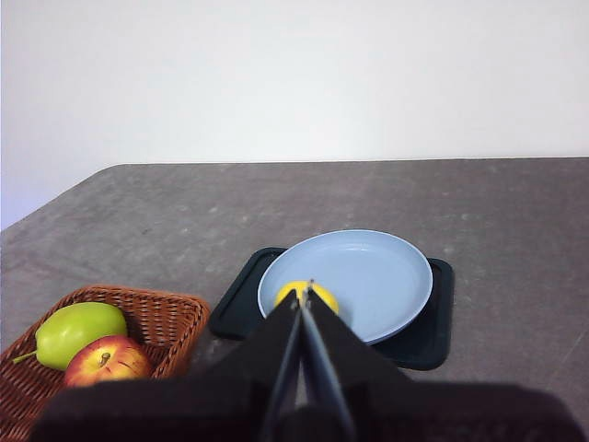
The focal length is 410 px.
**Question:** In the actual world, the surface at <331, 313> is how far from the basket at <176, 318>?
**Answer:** 0.38 m

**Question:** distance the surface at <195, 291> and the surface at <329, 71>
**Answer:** 0.46 m

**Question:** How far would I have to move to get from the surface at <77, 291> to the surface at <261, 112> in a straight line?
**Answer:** 0.50 m

